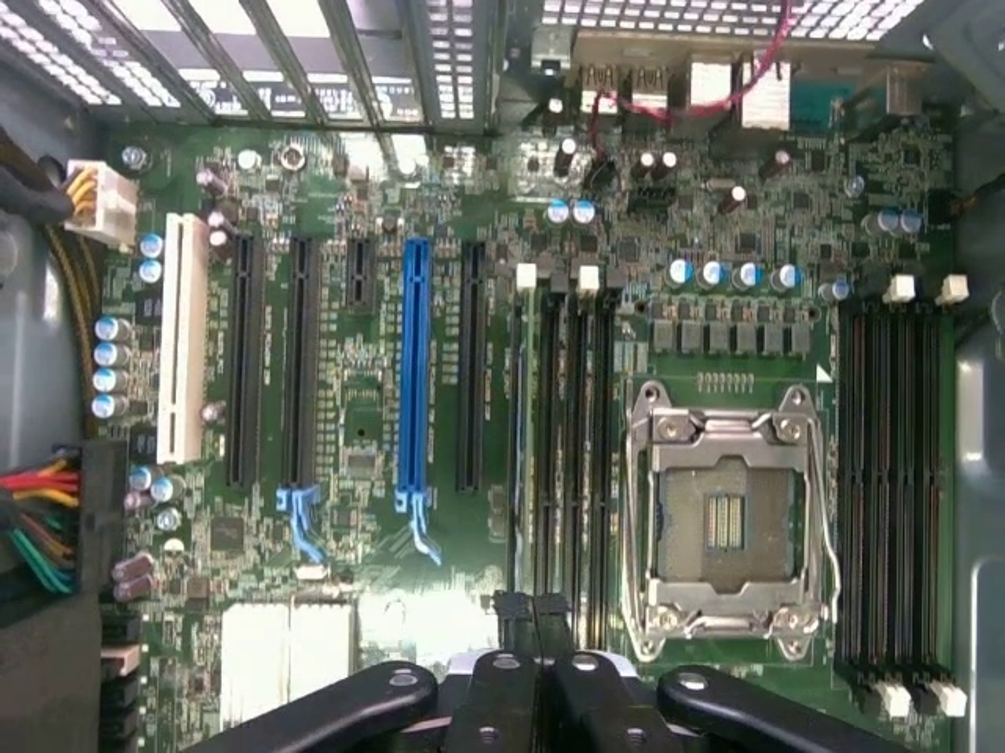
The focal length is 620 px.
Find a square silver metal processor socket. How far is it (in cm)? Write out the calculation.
Pixel: (734, 447)
Opposite edges: (729, 636), (733, 410)
Span in the image = sqrt((733 - 729)^2 + (636 - 410)^2) = 226 px
True span ≈ 8.3 cm
Depth = focal length * true span / span in the image = 620 * 8.3 / 226 = 22.8 cm
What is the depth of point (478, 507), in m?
0.227
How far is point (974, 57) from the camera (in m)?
0.185
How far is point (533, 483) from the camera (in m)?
0.227
